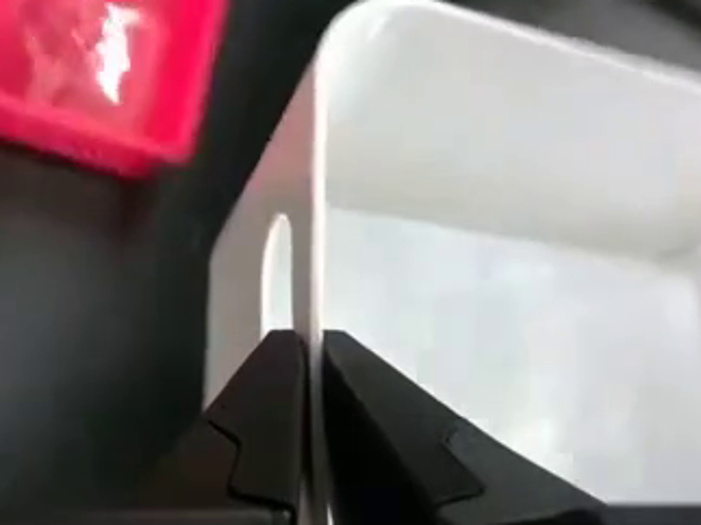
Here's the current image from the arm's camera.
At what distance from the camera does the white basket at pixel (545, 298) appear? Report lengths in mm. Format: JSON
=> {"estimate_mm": 250}
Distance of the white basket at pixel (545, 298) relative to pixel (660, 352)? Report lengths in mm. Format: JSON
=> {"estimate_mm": 52}
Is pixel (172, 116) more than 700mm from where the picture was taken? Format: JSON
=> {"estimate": false}
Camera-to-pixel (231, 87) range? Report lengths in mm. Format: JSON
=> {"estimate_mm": 366}
